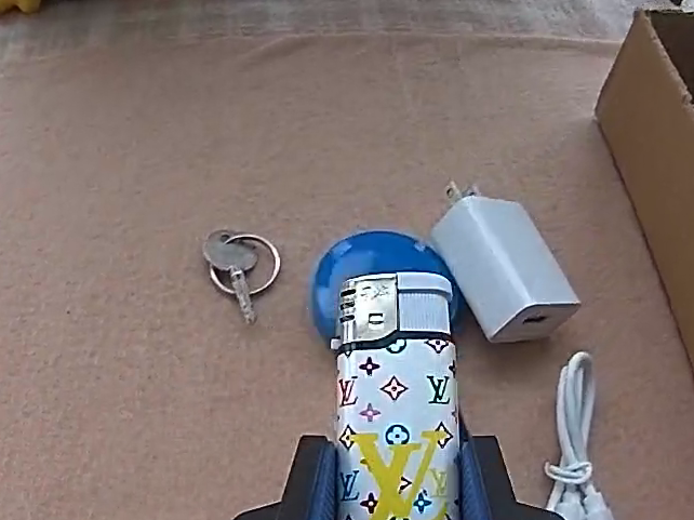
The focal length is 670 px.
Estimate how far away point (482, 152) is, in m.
0.278
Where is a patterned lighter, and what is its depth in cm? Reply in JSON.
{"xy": [397, 431], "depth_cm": 11.3}
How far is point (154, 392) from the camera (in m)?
0.201
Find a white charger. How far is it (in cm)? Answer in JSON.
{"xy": [517, 290], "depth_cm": 20.6}
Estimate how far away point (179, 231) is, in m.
0.236
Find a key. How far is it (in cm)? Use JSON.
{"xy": [223, 251], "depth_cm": 23.1}
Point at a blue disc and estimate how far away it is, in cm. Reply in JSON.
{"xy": [378, 251], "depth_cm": 22.7}
